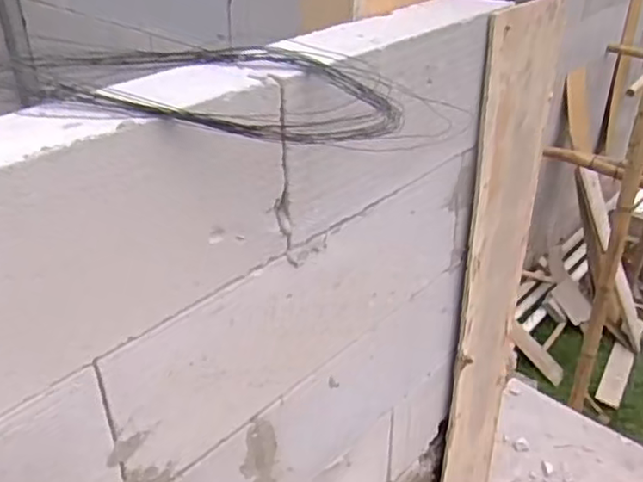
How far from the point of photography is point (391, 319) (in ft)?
3.139

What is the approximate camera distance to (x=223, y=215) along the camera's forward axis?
25.30 inches

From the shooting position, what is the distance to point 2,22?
174.7cm

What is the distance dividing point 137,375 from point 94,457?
8.4 centimetres

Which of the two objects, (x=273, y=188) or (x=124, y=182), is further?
(x=273, y=188)

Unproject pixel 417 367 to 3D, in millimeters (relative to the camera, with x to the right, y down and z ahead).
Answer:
(160, 210, 1093)

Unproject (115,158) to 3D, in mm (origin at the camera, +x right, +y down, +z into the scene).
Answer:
(-162, -65, 531)

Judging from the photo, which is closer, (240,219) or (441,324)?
(240,219)

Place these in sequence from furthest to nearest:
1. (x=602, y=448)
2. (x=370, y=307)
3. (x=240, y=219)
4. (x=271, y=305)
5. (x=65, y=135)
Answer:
(x=602, y=448), (x=370, y=307), (x=271, y=305), (x=240, y=219), (x=65, y=135)

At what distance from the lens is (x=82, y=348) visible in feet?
1.886

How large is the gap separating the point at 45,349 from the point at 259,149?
10.15 inches

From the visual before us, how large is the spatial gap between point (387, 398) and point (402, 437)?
119mm

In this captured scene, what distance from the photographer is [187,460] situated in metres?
0.733

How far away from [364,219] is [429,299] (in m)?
0.277

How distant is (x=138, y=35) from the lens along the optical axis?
1.506 metres

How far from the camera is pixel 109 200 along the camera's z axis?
545mm

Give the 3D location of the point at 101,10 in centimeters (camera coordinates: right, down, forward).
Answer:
(-50.9, -53.3, 156.4)

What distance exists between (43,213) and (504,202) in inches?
29.56

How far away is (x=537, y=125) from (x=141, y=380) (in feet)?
2.326

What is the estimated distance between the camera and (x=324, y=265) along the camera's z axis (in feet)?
2.589

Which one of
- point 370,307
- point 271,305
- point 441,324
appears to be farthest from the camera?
point 441,324

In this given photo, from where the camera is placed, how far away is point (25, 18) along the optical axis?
171.4cm

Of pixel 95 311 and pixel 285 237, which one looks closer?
pixel 95 311
